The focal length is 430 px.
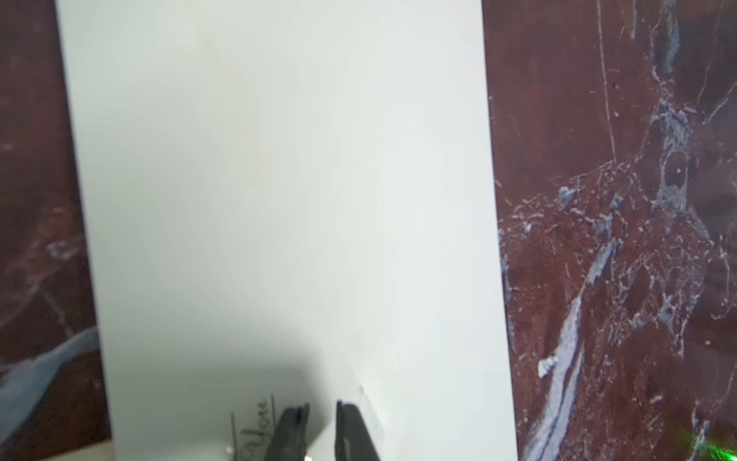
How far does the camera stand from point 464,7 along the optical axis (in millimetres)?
125

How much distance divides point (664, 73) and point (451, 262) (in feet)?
0.47

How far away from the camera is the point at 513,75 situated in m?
0.14

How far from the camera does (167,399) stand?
8.6cm

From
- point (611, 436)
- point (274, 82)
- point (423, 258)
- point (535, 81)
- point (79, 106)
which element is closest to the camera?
point (79, 106)

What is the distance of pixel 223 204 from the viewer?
0.290 feet

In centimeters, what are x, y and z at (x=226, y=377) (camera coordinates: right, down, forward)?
(-3.1, 2.9, 9.3)

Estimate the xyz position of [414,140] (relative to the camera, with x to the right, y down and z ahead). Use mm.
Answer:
(12, -23, 117)

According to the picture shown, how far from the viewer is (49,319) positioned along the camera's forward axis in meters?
0.07

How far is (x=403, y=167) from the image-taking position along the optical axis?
0.12 m

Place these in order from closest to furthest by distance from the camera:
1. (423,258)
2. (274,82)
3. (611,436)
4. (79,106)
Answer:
(79,106) → (274,82) → (423,258) → (611,436)

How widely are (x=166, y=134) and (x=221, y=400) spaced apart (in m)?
0.05

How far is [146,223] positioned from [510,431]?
127 millimetres

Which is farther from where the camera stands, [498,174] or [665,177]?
[665,177]

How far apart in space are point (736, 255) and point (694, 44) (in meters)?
0.11

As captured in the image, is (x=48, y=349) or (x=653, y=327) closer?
(x=48, y=349)

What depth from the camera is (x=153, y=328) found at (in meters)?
0.08

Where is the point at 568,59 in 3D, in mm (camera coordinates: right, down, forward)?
(70, -58, 156)

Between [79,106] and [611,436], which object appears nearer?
[79,106]

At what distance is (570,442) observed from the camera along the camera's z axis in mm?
170

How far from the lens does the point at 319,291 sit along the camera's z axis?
10.4 centimetres

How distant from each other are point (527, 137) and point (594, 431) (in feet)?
0.35

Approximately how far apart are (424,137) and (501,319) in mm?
61
